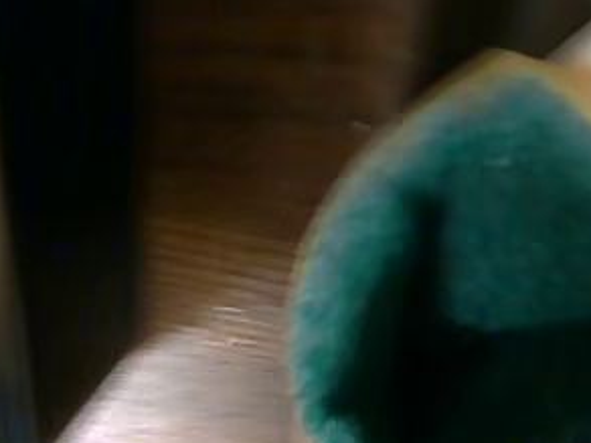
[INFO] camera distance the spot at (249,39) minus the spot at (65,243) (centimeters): -2.4
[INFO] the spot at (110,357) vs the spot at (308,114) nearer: spot at (308,114)
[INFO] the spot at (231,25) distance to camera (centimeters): 11.2
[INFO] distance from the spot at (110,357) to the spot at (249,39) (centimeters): 7.0
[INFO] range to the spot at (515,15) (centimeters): 9.5
